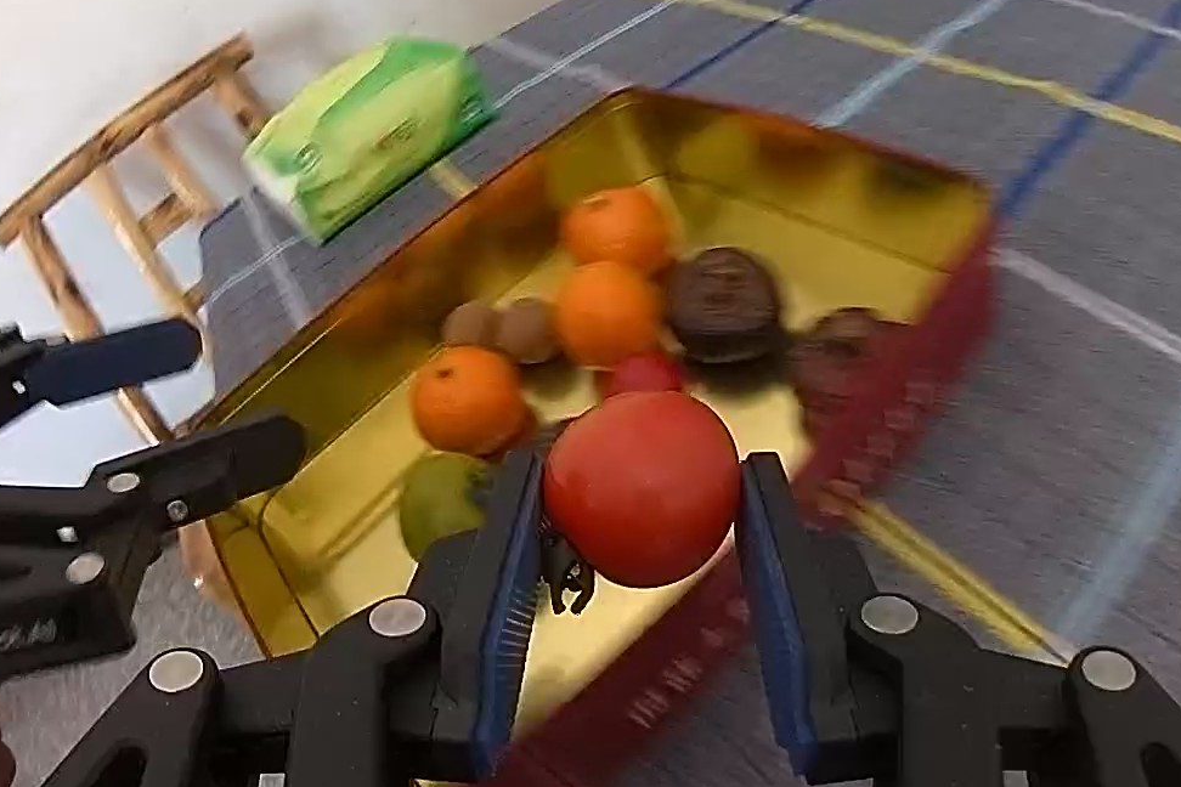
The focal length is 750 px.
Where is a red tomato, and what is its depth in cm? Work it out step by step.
Location: (639, 480)
Edge pixels: (578, 552), (716, 415)
Apparent size = sqrt((716 - 578)^2 + (552 - 415)^2) = 194 px
True size: about 2.9 cm
Distance from the camera = focal length * true size / apparent size = 750 * 2.9 / 194 = 11.2 cm
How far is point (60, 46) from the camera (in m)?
0.745
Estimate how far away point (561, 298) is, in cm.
25.7
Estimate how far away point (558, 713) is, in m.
0.131
